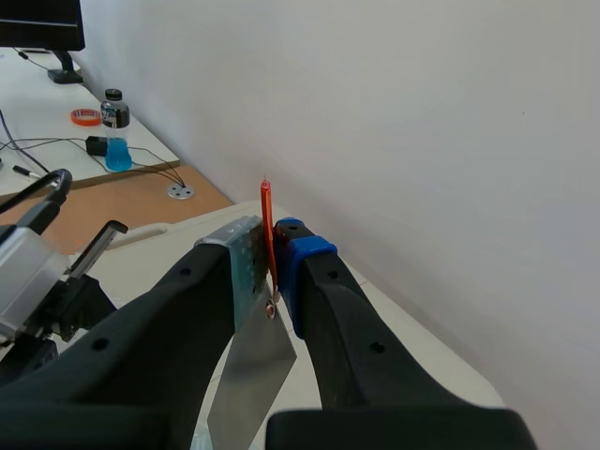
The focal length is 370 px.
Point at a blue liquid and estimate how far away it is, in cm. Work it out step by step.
Pixel: (117, 152)
Edges: (118, 138), (118, 171)
Size in the image = 171 - 138 = 33 px
Actual size ≈ 9.1 cm
Distance = focal length * actual size / size in the image = 370 * 9.1 / 33 = 102.0 cm
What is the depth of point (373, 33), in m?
0.615
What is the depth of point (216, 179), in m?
1.083
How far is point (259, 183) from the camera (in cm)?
95.1
